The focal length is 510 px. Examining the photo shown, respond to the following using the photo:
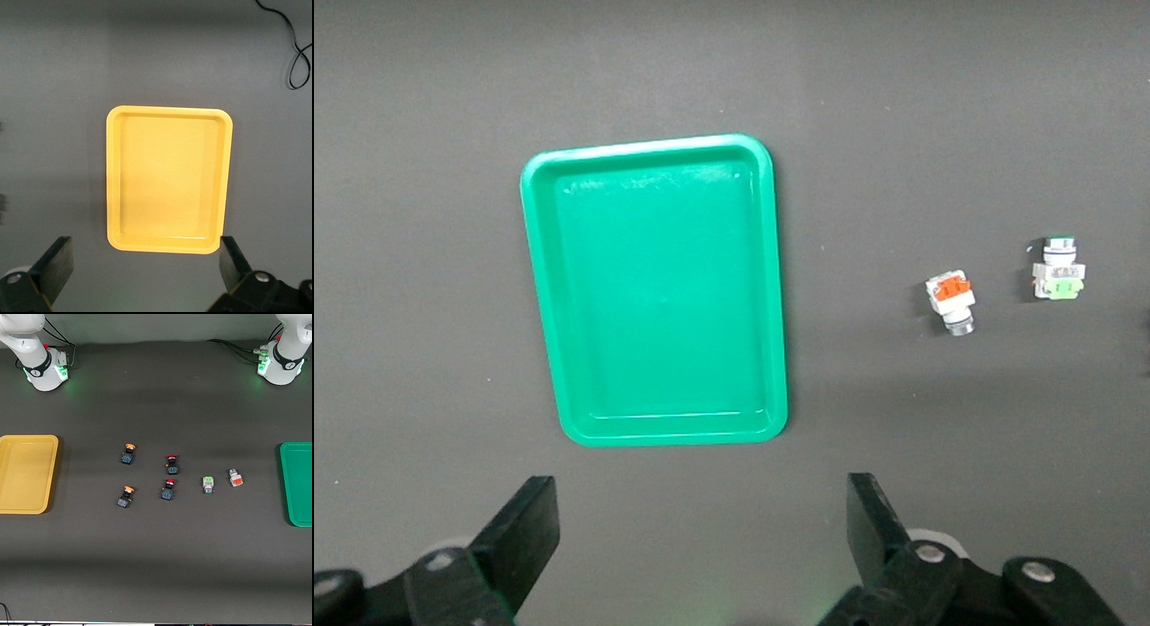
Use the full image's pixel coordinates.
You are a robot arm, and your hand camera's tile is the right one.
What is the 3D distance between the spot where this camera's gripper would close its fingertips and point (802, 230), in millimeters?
414

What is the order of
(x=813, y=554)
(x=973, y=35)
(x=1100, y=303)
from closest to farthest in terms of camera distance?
(x=973, y=35) < (x=1100, y=303) < (x=813, y=554)

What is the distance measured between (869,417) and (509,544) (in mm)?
509

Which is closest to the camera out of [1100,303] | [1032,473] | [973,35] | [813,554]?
[973,35]

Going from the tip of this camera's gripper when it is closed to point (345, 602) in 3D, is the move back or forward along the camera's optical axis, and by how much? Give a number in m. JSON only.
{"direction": "back", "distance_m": 0.069}

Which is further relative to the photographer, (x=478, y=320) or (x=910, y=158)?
(x=478, y=320)

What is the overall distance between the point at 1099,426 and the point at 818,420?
12.21 inches

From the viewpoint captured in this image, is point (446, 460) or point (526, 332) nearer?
point (526, 332)

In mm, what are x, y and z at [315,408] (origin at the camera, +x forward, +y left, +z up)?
(646, 540, -116)

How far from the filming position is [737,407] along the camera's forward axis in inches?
23.23

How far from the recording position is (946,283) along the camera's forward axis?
0.511 meters

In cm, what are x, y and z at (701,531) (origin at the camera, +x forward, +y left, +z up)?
(63.5, 4.4, -26.8)

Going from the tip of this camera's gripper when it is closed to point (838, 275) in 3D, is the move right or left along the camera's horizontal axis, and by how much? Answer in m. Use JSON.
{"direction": "right", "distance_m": 0.121}

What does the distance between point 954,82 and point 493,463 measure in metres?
0.685

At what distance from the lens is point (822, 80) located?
0.503 m

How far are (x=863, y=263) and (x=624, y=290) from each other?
10.43 inches

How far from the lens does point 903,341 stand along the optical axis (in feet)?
1.826

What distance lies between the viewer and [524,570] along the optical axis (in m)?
0.128

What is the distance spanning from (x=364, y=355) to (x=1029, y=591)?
739mm

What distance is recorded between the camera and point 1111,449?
1.847 feet

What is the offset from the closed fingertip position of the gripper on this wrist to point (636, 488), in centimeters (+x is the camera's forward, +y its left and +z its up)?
(46.5, 11.3, -15.0)

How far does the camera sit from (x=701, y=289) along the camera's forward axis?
562mm

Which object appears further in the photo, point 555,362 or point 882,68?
point 555,362

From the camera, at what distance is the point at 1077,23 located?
47.2 cm

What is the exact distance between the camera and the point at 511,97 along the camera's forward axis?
0.535 meters

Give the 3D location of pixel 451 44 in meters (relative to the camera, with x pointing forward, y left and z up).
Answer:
(0.528, 0.299, 0.289)

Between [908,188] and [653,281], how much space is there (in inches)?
11.35
